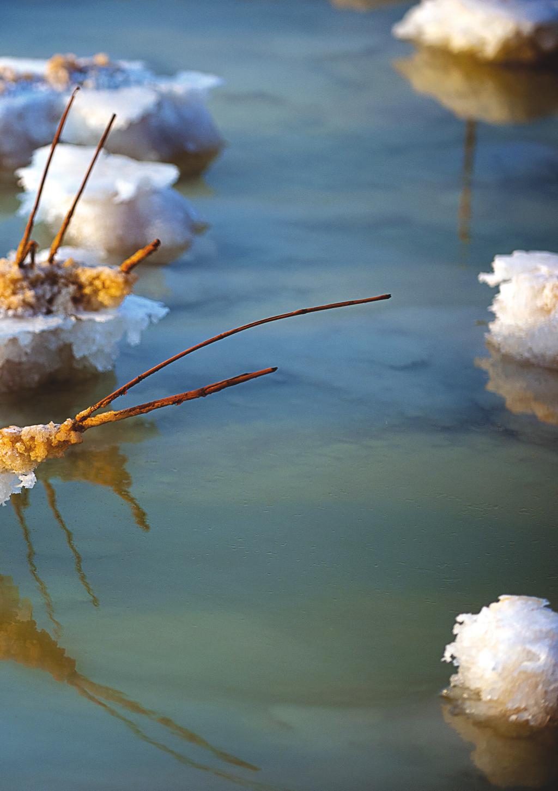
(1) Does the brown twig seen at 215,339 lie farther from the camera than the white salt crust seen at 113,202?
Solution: Nope
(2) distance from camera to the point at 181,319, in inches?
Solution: 57.9 inches
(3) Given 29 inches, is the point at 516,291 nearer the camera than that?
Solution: Nope
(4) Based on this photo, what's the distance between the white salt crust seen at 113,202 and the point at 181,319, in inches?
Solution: 7.2 inches
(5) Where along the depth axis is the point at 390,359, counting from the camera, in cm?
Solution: 141.7 centimetres
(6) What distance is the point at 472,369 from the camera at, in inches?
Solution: 55.4 inches
